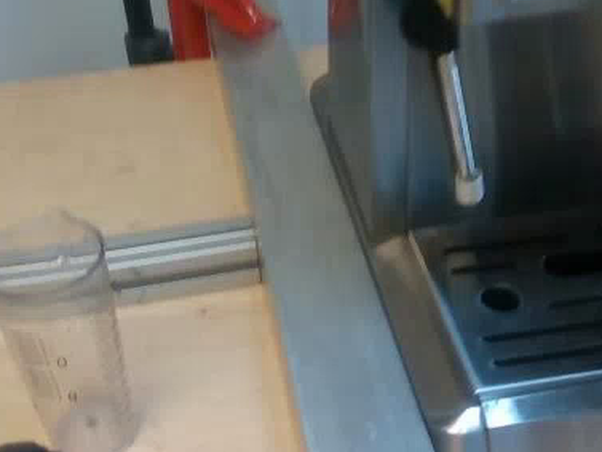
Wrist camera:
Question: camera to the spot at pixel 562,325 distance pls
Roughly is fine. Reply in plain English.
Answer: It's 42 centimetres away.

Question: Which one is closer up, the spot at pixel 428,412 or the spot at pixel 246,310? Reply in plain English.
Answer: The spot at pixel 428,412 is closer.

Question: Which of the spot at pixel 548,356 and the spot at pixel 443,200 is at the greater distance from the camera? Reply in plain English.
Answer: The spot at pixel 443,200 is further.

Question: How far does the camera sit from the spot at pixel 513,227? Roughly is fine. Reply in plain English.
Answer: Roughly 48 centimetres.

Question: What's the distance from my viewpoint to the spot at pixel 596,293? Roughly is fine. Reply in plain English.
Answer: I'd say 44 centimetres.

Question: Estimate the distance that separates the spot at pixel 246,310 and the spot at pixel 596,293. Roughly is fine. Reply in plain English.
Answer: approx 19 centimetres

